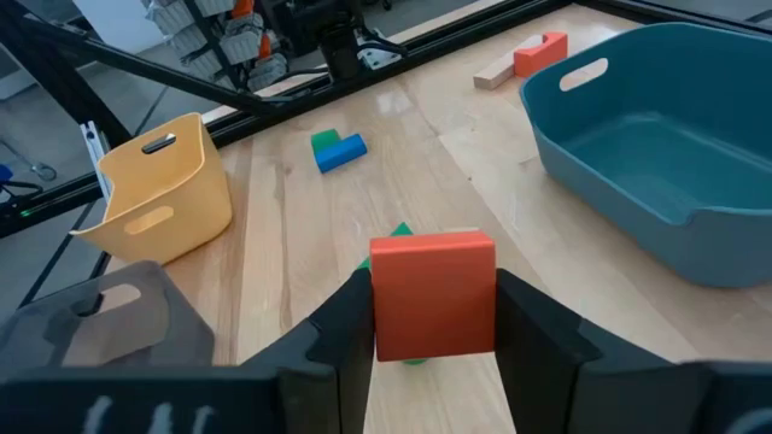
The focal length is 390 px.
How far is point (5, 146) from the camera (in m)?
3.56
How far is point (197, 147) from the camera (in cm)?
52.2
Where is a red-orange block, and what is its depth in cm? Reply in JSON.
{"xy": [433, 295], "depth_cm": 9.2}
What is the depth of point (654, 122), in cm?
34.1
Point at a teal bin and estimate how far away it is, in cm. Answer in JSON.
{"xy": [653, 133], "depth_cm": 33.4}
